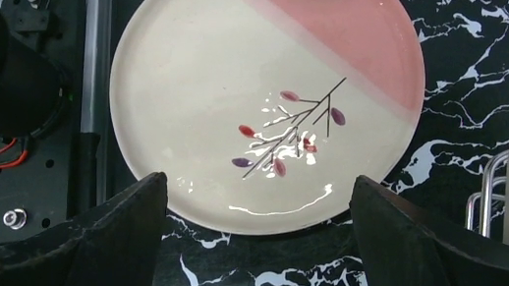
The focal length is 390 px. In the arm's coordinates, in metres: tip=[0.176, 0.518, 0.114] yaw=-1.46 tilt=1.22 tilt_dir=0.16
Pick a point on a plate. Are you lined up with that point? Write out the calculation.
Plate: at (267, 85)
Where the gripper would land if lowered straight down: (276, 215)
Offset right in the picture ≈ -0.004 m
Offset up in the picture ≈ 0.085 m
Picture right, in the arm's axes = (cos(yaw), sin(yaw)) = (cos(-1.46), sin(-1.46)) = (0.111, -0.994)
Picture up, in the arm's axes = (-sin(yaw), cos(yaw)) = (0.994, 0.111)
Move = offset right * picture right + offset up * picture up = -0.004 * (0.111, -0.994) + 0.085 * (0.994, 0.111) = (0.084, 0.013) m
Goal = tip + move = (0.176, 0.518) + (0.084, 0.013) = (0.260, 0.531) m
Distance to move = sqrt(0.084^2 + 0.013^2) = 0.085 m
Lined up (within 0.02 m)? 0.085 >= 0.02, so no
